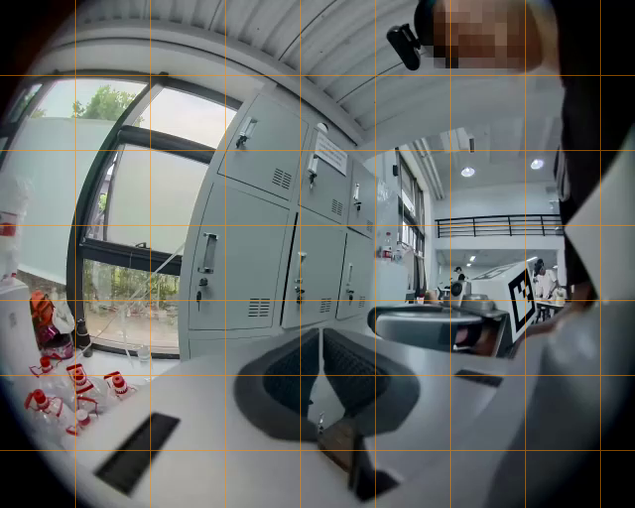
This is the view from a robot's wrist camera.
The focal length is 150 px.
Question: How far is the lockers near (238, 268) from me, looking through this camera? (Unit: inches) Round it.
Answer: 16 inches

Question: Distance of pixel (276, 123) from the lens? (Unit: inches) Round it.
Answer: 18 inches

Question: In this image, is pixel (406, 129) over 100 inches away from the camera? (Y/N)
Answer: N

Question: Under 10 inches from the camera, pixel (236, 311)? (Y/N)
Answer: N

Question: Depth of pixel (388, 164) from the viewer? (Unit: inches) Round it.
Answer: 84 inches

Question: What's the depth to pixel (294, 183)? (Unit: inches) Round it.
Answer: 21 inches

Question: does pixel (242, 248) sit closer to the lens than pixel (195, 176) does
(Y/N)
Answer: Y

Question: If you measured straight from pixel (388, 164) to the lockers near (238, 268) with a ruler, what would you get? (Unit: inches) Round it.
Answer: 106 inches

